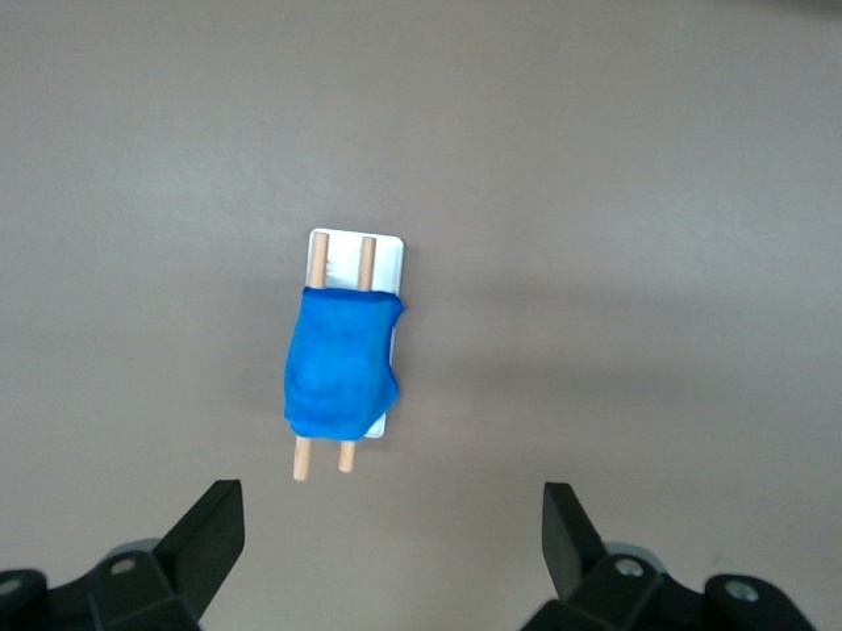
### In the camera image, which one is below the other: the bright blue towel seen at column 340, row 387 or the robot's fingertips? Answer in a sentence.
The robot's fingertips appear below the bright blue towel seen at column 340, row 387 in the camera image.

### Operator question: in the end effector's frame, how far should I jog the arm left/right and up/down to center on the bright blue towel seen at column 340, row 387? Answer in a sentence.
You'd move 7 cm to the left and 3 cm down.

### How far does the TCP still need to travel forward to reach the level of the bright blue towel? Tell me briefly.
33 cm from the fingertips.

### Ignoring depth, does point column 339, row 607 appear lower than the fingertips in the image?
Yes.

